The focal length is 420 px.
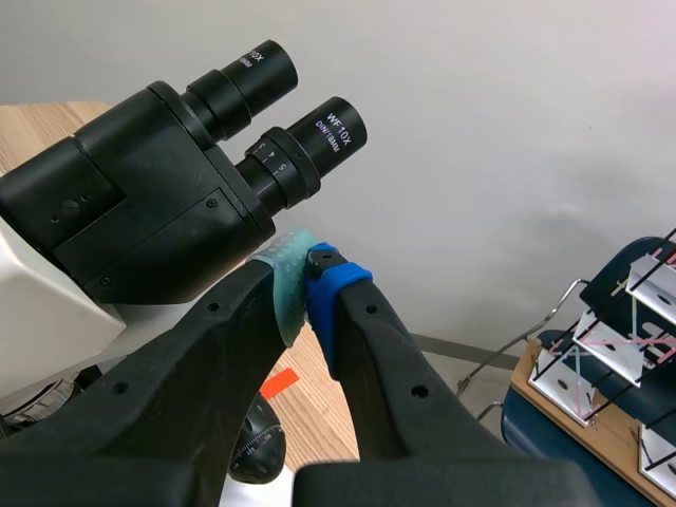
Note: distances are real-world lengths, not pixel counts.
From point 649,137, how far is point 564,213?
25.9 centimetres

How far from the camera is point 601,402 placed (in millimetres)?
1039

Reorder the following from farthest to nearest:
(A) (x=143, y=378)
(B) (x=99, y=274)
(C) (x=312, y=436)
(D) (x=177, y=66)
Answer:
(D) (x=177, y=66) > (C) (x=312, y=436) > (B) (x=99, y=274) > (A) (x=143, y=378)

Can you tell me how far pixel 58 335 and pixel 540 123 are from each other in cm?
105.7

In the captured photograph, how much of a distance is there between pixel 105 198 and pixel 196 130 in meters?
0.042

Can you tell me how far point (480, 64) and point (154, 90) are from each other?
898 mm

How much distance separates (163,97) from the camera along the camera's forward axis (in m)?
0.157

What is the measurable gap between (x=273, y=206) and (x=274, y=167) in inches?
0.68

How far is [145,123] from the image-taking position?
0.502 feet

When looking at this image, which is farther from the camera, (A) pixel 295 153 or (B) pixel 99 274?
(A) pixel 295 153

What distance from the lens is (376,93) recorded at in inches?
37.73

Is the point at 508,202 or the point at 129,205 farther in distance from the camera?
the point at 508,202

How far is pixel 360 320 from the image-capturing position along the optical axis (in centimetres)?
8.5

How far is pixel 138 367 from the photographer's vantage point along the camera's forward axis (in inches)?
2.68

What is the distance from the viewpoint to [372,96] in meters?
0.963

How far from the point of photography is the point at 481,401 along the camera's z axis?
1487mm

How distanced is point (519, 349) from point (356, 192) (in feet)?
2.674

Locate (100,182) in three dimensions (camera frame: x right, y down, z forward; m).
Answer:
(-0.088, -0.025, 0.148)

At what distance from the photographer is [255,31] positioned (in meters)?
0.881

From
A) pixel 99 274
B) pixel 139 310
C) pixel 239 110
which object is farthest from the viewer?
pixel 239 110

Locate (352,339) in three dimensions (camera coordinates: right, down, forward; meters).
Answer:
(0.002, 0.019, 0.087)

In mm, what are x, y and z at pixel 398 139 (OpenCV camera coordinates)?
(134, -277, 1029)

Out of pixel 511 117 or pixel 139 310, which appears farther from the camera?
pixel 511 117
